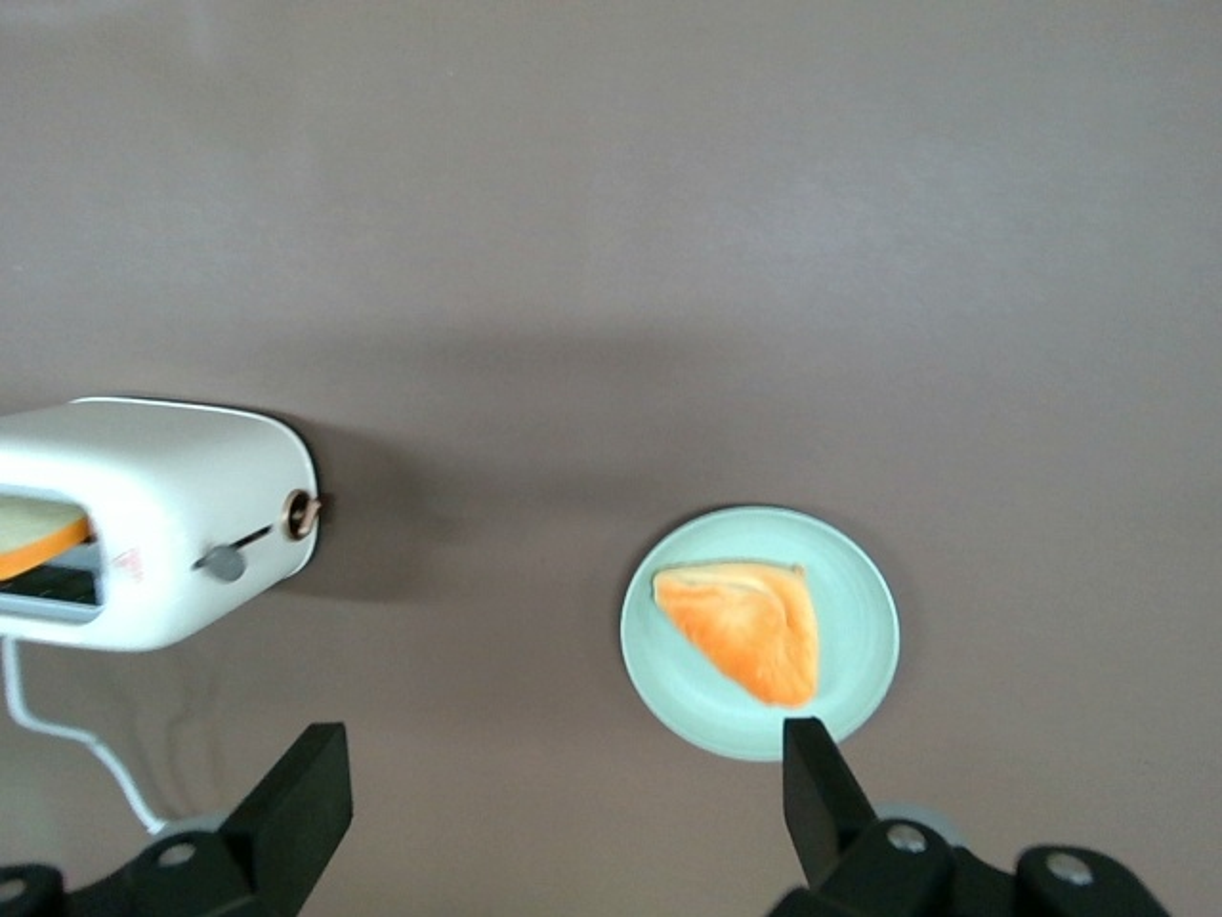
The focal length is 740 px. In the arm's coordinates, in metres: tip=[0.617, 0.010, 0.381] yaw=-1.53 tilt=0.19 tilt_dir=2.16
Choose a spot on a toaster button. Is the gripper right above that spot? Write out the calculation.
Toaster button: pixel (224, 562)
Going straight down, the gripper lands at: (697, 412)
Offset right in the image ≈ -0.274 m
Offset up in the image ≈ -0.070 m
Image right, in the arm's axes = (cos(yaw), sin(yaw)) = (cos(-1.53), sin(-1.53)) = (0.041, -0.999)
Image up, in the arm's axes = (-sin(yaw), cos(yaw)) = (0.999, 0.041)
Move = offset right × image right + offset up × image up = -0.274 × (0.041, -0.999) + (-0.070) × (0.999, 0.041) = (-0.081, 0.271) m
New position = tip + move = (0.617, 0.010) + (-0.081, 0.271) = (0.536, 0.281) m
Distance to move = √((-0.081)² + 0.271²) = 0.283 m
Lined up (within 0.02 m)? 0.283 ≥ 0.02, so no
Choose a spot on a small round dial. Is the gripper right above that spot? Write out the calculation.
Small round dial: pixel (300, 512)
Going straight down, the gripper lands at: (697, 412)
Offset right in the image ≈ -0.288 m
Offset up in the image ≈ -0.070 m
Image right, in the arm's axes = (cos(yaw), sin(yaw)) = (cos(-1.53), sin(-1.53)) = (0.041, -0.999)
Image up, in the arm's axes = (-sin(yaw), cos(yaw)) = (0.999, 0.041)
Move = offset right × image right + offset up × image up = -0.288 × (0.041, -0.999) + (-0.070) × (0.999, 0.041) = (-0.082, 0.285) m
New position = tip + move = (0.617, 0.010) + (-0.082, 0.285) = (0.535, 0.295) m
Distance to move = √((-0.082)² + 0.285²) = 0.297 m
Lined up (within 0.02 m)? 0.297 ≥ 0.02, so no
